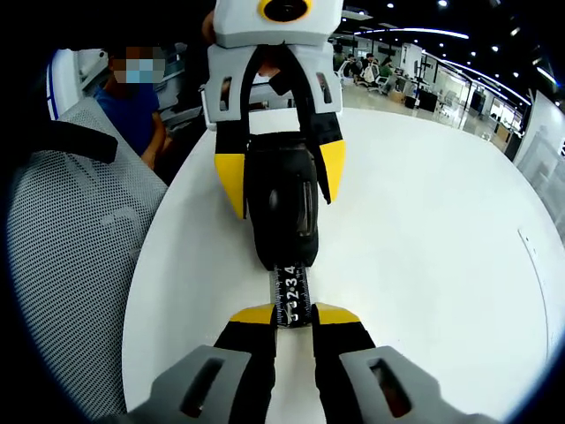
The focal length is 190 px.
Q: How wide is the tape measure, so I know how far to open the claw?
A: 2.2 cm
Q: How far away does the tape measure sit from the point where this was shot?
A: 12.6 cm
